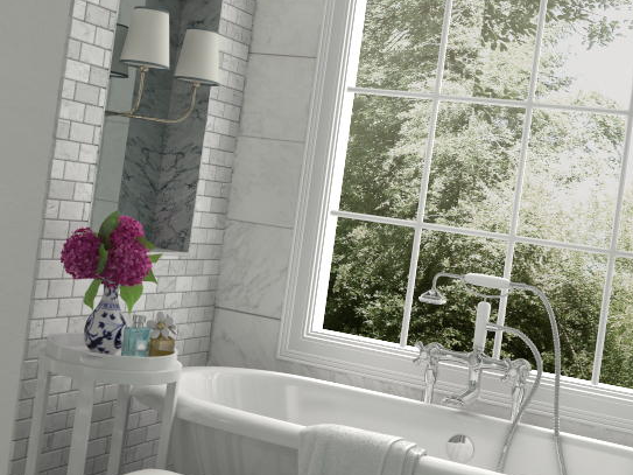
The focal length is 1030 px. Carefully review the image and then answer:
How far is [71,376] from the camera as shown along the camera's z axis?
3.09 meters

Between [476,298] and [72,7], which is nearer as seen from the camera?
[72,7]

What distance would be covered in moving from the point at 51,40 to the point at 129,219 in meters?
0.66

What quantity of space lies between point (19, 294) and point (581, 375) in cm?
641

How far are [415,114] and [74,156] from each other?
6.34 meters

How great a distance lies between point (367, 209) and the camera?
9695 millimetres

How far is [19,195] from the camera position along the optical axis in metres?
3.44

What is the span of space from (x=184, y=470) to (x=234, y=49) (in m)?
1.81

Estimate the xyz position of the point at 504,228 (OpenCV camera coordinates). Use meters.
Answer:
(1.66, -0.08, 9.16)

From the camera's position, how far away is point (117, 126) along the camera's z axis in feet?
13.1

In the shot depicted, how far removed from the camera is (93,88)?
3525mm

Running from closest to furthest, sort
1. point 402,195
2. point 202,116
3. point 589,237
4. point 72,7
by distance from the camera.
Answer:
point 72,7 → point 202,116 → point 589,237 → point 402,195

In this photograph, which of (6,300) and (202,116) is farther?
(202,116)

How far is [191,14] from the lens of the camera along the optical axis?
4.26 meters

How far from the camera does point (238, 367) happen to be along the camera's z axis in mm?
4453

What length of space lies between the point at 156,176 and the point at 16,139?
914mm

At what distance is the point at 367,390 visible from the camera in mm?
3951

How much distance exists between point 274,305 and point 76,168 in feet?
3.97

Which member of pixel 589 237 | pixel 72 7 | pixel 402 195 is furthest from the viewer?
pixel 402 195

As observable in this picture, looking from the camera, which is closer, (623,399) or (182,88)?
(623,399)

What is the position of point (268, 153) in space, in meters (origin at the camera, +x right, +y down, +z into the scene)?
(-0.21, -0.36, 4.41)

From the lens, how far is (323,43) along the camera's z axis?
170 inches

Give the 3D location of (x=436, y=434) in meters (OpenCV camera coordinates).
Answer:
(0.43, 0.71, 3.78)
